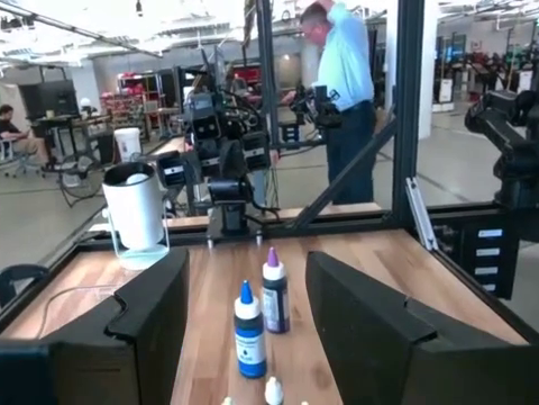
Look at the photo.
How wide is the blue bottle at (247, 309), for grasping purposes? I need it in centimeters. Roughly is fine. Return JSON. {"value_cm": 3}
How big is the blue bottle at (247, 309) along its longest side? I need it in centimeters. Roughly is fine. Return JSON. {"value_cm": 11}
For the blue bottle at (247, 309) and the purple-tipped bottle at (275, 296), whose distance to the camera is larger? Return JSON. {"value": "purple-tipped bottle"}
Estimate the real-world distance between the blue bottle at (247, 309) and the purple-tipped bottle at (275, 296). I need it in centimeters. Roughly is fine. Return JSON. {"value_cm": 9}
